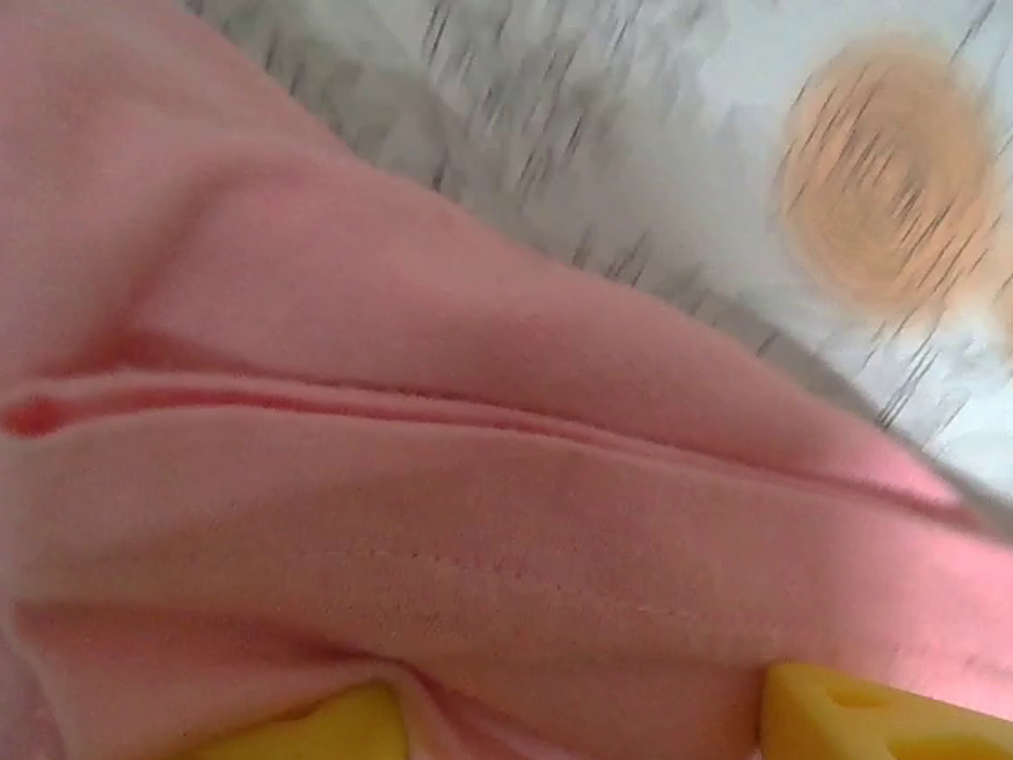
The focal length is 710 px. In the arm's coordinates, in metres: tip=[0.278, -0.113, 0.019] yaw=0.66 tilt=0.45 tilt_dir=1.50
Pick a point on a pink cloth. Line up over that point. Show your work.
Pink cloth: pixel (308, 441)
Going straight down, the gripper lands at: (570, 698)
Error right in the image ≈ -0.032 m
Error up in the image ≈ 0.036 m
Image right, in the arm's axes = (cos(yaw), sin(yaw)) = (cos(0.66), sin(0.66)) = (0.790, 0.613)
Image up, in the arm's axes = (-sin(yaw), cos(yaw)) = (-0.613, 0.790)
Move = error right * image right + error up * image up = -0.032 * (0.790, 0.613) + 0.036 * (-0.613, 0.790) = (-0.047, 0.009) m
Goal = tip + move = (0.278, -0.113) + (-0.047, 0.009) = (0.231, -0.104) m
Distance to move = sqrt((-0.047)^2 + 0.009^2) = 0.048 m
Lined up already (within 0.02 m)? 0.048 >= 0.02, so no
